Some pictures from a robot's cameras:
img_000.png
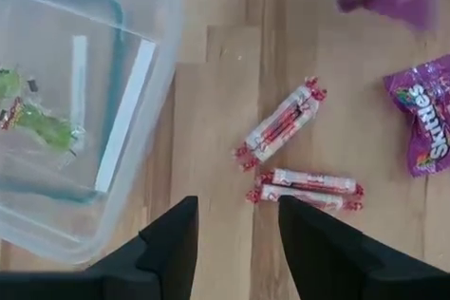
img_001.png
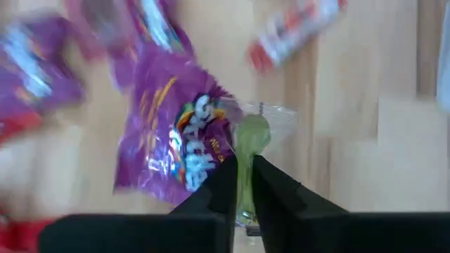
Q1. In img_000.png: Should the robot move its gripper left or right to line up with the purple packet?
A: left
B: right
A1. B

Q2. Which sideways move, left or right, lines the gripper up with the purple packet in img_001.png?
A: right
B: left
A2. B

